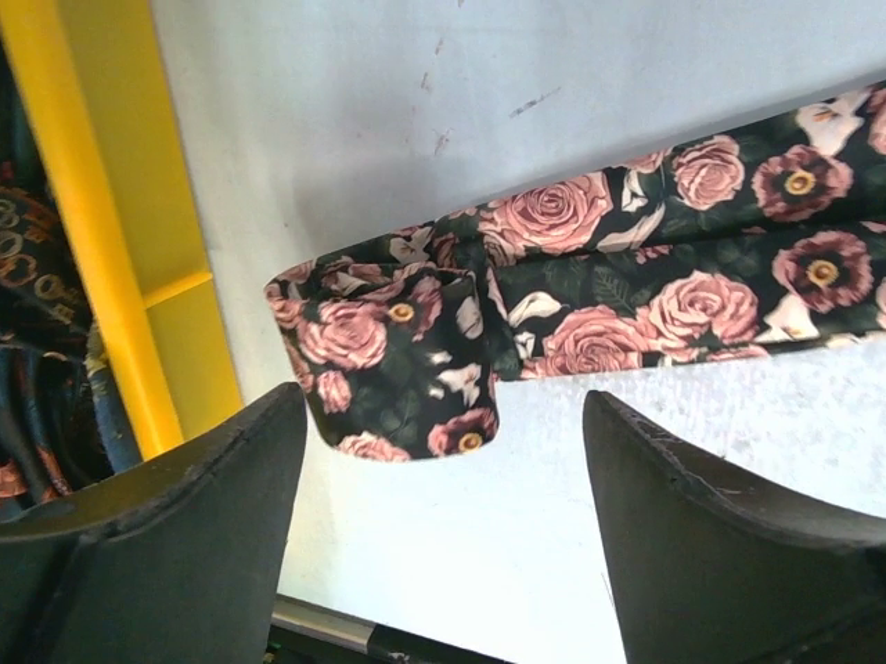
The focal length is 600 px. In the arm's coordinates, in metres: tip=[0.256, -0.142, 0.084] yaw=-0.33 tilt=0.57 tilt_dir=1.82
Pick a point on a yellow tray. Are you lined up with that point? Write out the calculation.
Yellow tray: at (80, 44)
Going straight down, the gripper lands at: (478, 350)
Error right in the image ≈ -0.130 m
Error up in the image ≈ 0.084 m
Image right, in the arm's axes = (cos(yaw), sin(yaw)) = (cos(-0.33), sin(-0.33)) = (0.946, -0.324)
Image up, in the arm's axes = (-sin(yaw), cos(yaw)) = (0.324, 0.946)
Move = error right × image right + error up × image up = -0.130 × (0.946, -0.324) + 0.084 × (0.324, 0.946) = (-0.096, 0.122) m
New position = tip + move = (0.256, -0.142) + (-0.096, 0.122) = (0.160, -0.020) m
Distance to move = √((-0.096)² + 0.122²) = 0.155 m
Lined up (within 0.02 m)? 0.155 ≥ 0.02, so no
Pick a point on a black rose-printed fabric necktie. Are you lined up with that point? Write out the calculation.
Black rose-printed fabric necktie: at (823, 227)
Going straight down, the gripper lands at: (478, 350)
Error right in the image ≈ 0.090 m
Error up in the image ≈ 0.037 m
Image right, in the arm's axes = (cos(yaw), sin(yaw)) = (cos(-0.33), sin(-0.33)) = (0.946, -0.324)
Image up, in the arm's axes = (-sin(yaw), cos(yaw)) = (0.324, 0.946)
Move = error right × image right + error up × image up = 0.090 × (0.946, -0.324) + 0.037 × (0.324, 0.946) = (0.097, 0.006) m
New position = tip + move = (0.256, -0.142) + (0.097, 0.006) = (0.353, -0.136) m
Distance to move = √(0.097² + 0.006²) = 0.097 m
Lined up (within 0.02 m)? 0.097 ≥ 0.02, so no
